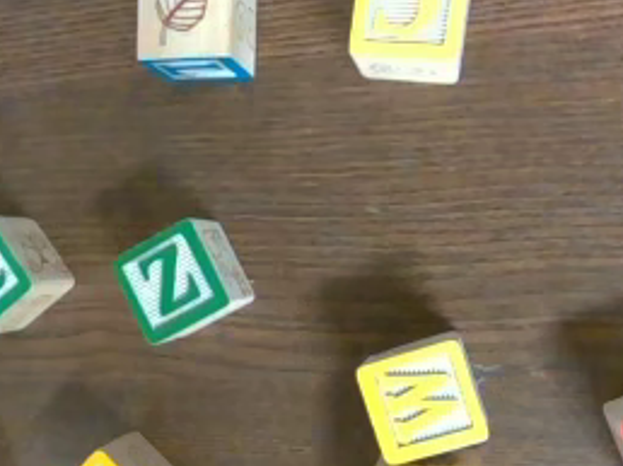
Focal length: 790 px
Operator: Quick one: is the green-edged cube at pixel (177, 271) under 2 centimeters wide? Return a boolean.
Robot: false
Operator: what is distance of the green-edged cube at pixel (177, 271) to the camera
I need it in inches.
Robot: approx. 9.5 inches
